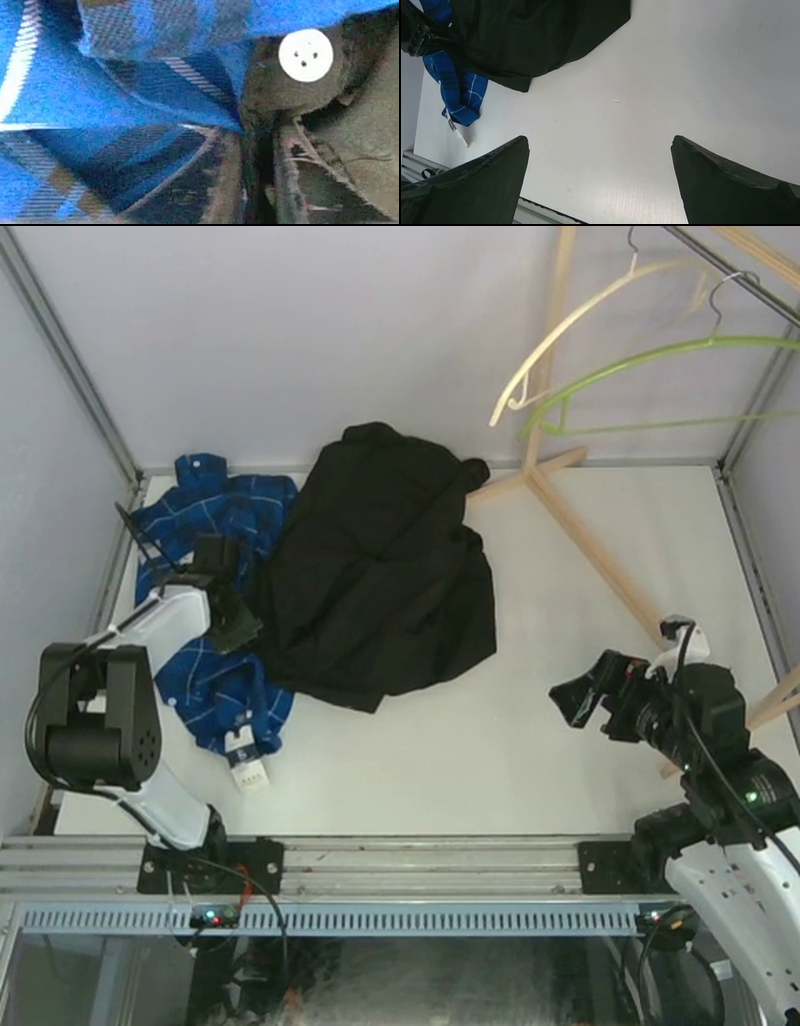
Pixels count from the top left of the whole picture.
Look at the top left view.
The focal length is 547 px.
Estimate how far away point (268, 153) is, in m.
0.122
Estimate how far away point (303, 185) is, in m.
0.094
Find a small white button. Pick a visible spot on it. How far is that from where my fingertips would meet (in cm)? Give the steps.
Where the fingertips would meet: at (258, 128), depth ≈ 14.9 cm
Small white button: at (306, 55), depth ≈ 11.3 cm
Ahead = object depth - fingertip depth = 11.3 - 14.9 = -3.6 cm
Right of the fingertips ≈ 1.0 cm
Down from the fingertips ≈ -2.0 cm
Straight-line distance = √(ahead² + right² + down²) = √((-3.6)² + 1.0² + (-2.0)²) = 4.2 cm
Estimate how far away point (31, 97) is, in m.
0.100
